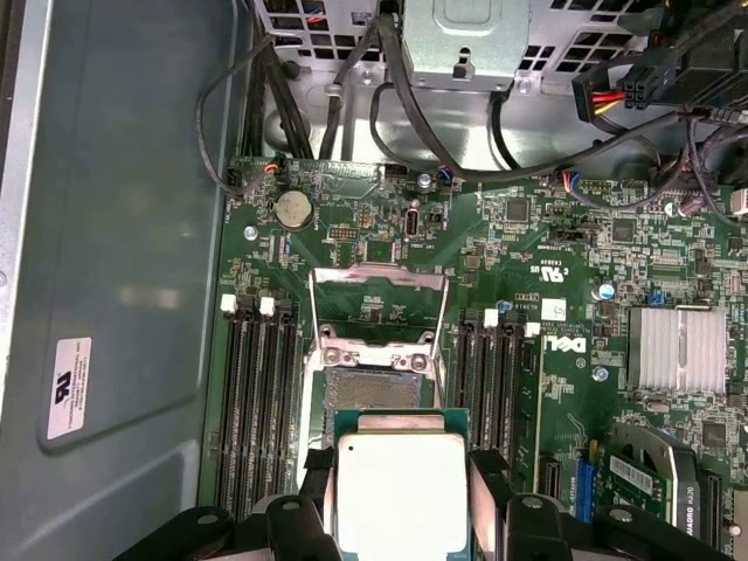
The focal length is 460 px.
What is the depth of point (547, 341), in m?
0.248
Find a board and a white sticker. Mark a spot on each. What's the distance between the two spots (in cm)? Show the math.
Board: pixel (514, 250), depth ≈ 25.3 cm
White sticker: pixel (69, 387), depth ≈ 14.5 cm
Offset in the image plane ≈ 18.1 cm
Depth offset = 25.3 - 14.5 = 10.8 cm
Total distance = √(offset in the image plane² + depth offset²) = √(18.1² + 10.8²) = 21.1 cm
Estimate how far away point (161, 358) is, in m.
0.205
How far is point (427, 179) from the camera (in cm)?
25.6
